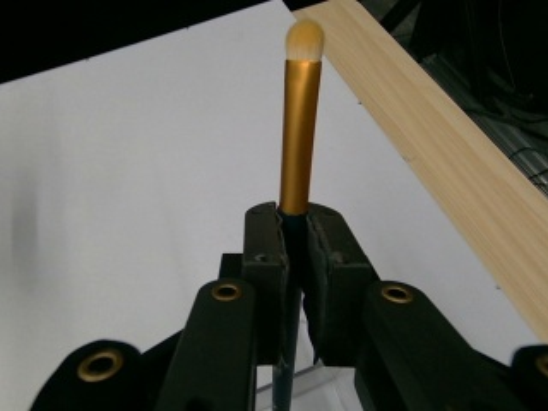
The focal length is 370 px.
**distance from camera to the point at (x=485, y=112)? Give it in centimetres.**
138.4 cm.

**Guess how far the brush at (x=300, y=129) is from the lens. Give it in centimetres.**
Looks like 8.6 cm.

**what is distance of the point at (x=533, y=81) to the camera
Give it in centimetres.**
It's about 128.6 cm away.

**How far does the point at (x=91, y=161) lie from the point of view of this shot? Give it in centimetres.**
Roughly 34.4 cm from the viewpoint.

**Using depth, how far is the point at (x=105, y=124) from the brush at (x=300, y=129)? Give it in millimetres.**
339 mm or so.

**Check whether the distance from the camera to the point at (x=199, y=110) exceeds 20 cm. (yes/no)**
Yes.

